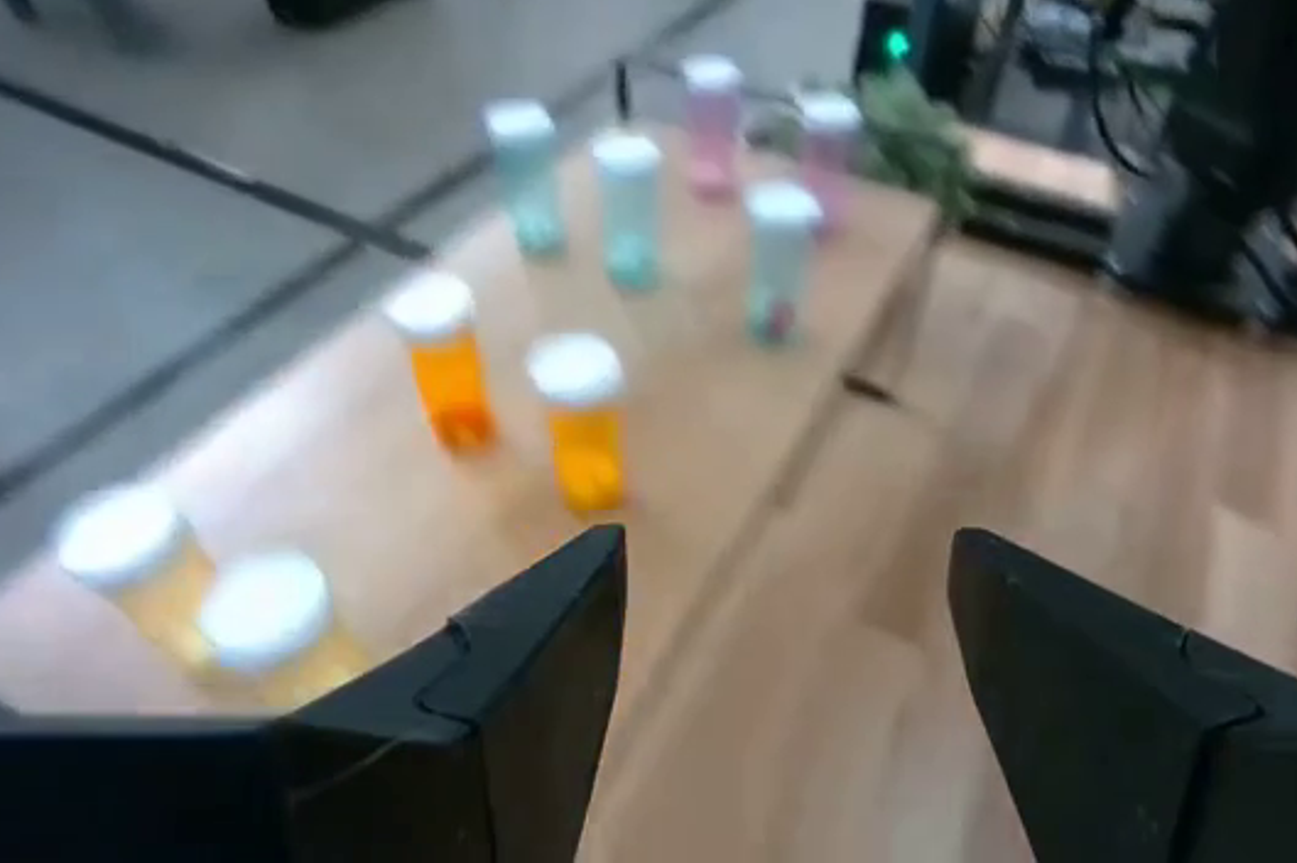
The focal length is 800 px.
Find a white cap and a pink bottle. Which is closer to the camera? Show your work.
White cap: pixel (266, 616), depth ≈ 17.6 cm
Pink bottle: pixel (712, 77), depth ≈ 37.9 cm
Compare the depths: 17.6 < 37.9
Answer: white cap
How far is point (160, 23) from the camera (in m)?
2.809
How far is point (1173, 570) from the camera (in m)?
0.443
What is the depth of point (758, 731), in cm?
37.5
